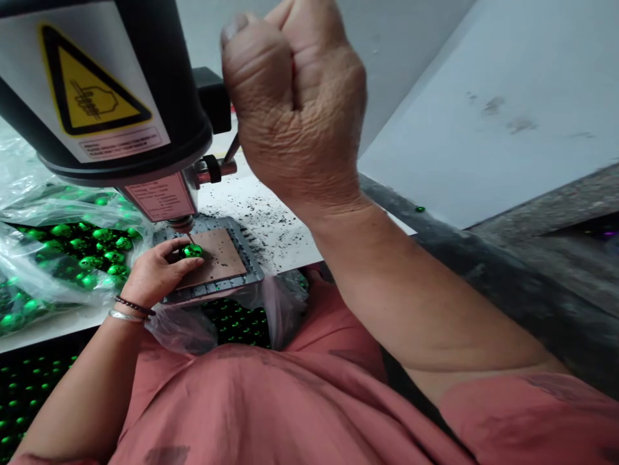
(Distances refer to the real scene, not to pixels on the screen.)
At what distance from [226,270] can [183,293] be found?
0.08 m

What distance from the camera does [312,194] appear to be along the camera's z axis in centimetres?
11.9

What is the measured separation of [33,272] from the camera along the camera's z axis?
133 millimetres

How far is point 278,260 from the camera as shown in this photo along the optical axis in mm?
356

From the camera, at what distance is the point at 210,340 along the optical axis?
359mm

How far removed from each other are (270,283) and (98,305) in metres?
0.26

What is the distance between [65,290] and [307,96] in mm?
347

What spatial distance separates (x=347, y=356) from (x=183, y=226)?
410 mm

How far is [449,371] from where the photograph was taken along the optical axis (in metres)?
0.19

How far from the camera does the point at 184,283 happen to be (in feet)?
0.83

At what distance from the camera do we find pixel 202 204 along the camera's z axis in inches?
14.98

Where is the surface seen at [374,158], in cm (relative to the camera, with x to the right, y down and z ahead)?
(35.3, -59.8, 153.5)

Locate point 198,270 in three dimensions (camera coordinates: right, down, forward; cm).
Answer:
(-15.5, 7.8, 26.9)

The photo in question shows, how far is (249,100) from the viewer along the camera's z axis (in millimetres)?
79

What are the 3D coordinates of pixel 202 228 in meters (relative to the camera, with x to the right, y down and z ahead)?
(-0.180, -0.009, 0.324)

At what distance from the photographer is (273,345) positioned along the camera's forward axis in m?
0.40

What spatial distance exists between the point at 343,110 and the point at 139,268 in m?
0.26
